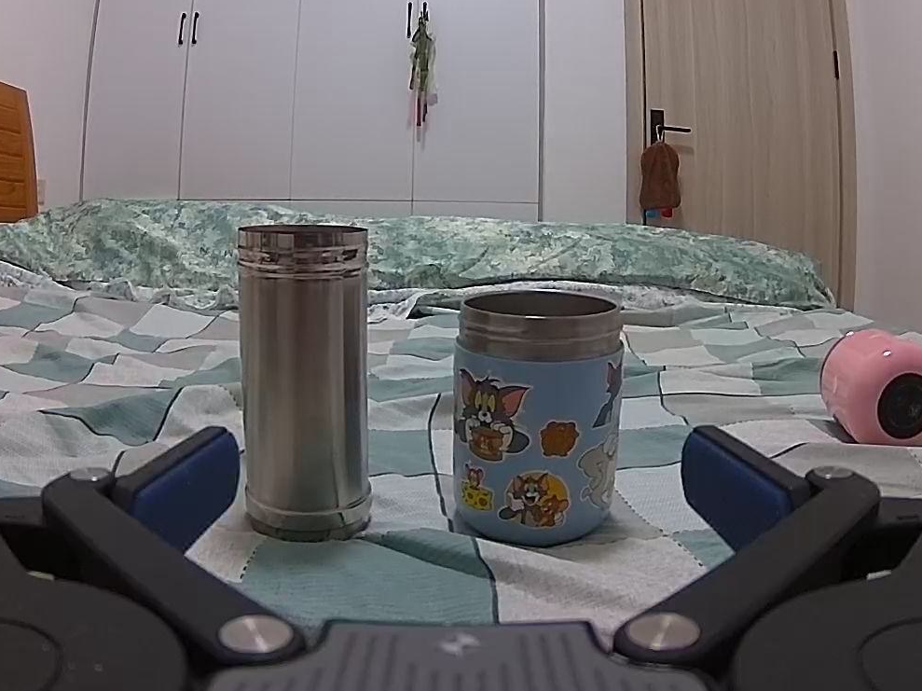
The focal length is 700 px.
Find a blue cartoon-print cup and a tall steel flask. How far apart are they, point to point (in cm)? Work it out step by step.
Blue cartoon-print cup: at (536, 355), depth ≈ 30.0 cm
Tall steel flask: at (303, 280), depth ≈ 30.2 cm
Gap in the image plane ≈ 10.7 cm
Depth gap = 30.2 - 30.0 = 0.2 cm
Total distance = √(gap in the image plane² + depth gap²) = √(10.7² + 0.2²) = 10.7 cm
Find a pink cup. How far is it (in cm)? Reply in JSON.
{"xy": [883, 385], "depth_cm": 40.3}
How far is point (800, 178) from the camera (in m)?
2.382
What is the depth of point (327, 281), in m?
0.306
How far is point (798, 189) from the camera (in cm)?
238.3
